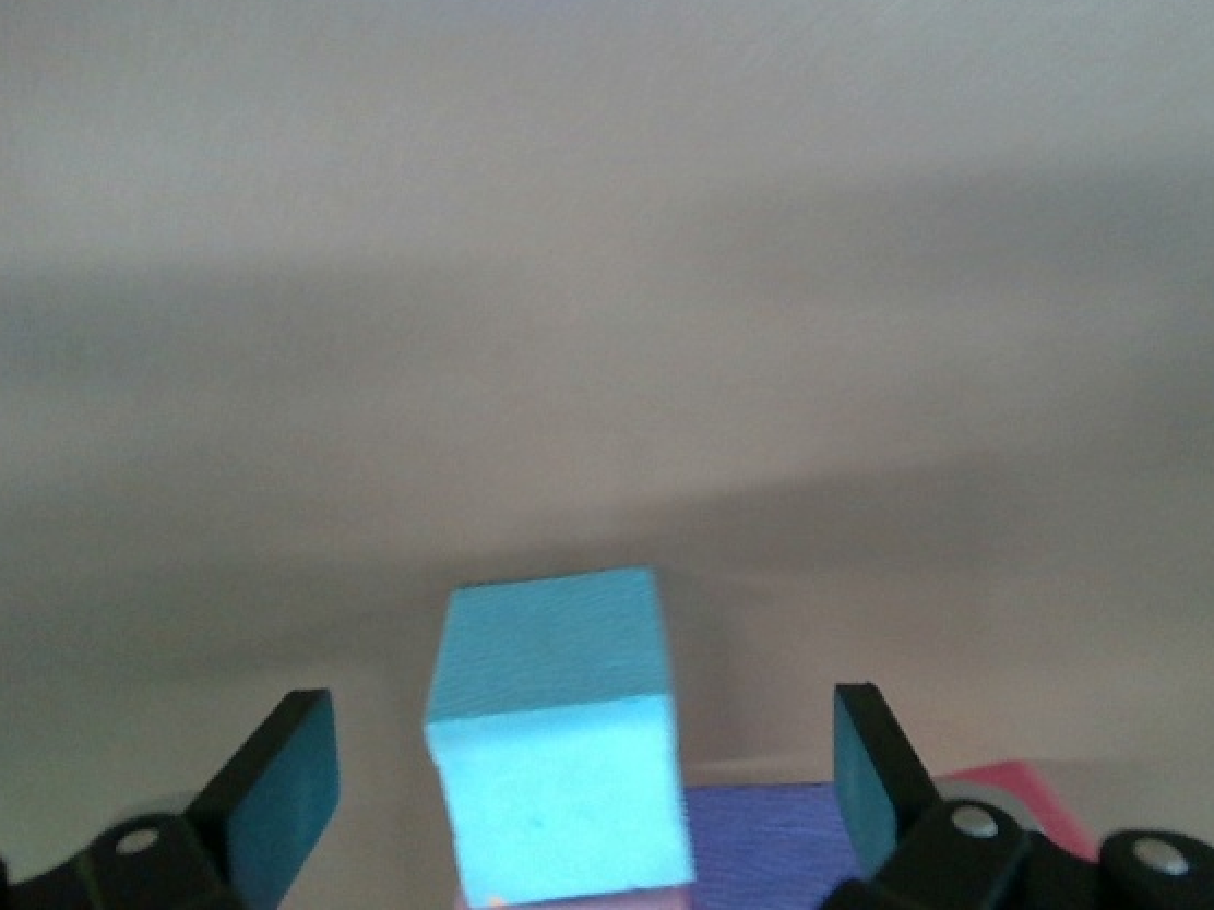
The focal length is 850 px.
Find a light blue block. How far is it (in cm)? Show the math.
Location: (549, 714)
Edge pixels: (433, 753), (675, 724)
Size in pixels = sqrt((675 - 433)**2 + (753 - 724)**2) = 244 px
Real size ~ 5.7 cm
Depth = focal length * real size / size in pixels = 850 * 5.7 / 244 = 19.9 cm
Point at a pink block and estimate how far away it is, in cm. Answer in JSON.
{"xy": [1016, 777], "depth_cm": 27.9}
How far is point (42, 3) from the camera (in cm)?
19.2
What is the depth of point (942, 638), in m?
0.268
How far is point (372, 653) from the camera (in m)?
0.256
